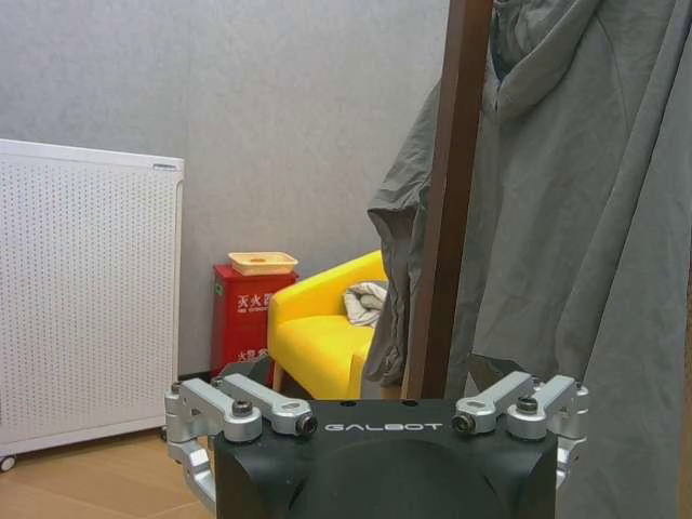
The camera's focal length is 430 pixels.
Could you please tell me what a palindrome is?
A palindrome is a word or phrase that reads the same forwards and backwards.
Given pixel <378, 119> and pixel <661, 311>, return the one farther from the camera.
pixel <378, 119>
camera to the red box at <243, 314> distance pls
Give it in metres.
1.96
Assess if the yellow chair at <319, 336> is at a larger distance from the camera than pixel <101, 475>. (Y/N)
Y
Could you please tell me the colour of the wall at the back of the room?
Light grey
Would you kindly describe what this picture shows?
A robot gripper is in the foreground of a room with grey fabric hanging beside a dark post, a padded armchair, a fire equipment box and a white perforated panel.
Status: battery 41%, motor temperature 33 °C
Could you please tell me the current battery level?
41%
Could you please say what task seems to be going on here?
Possibly handling hanging grey clothing
